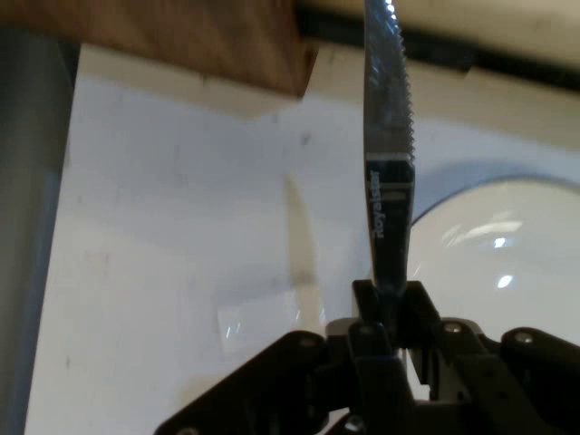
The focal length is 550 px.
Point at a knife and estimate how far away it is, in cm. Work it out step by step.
Position in the image: (390, 169)
Edge pixels: (364, 167), (412, 165)
Size in the image = √((412 - 364)² + (167 - 165)²) = 48 px
Real size ≈ 1.3 cm
Depth = focal length × real size / size in the image = 550 × 1.3 / 48 = 14.9 cm
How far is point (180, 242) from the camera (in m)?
0.398
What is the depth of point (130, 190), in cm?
41.0
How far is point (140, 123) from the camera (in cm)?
41.7
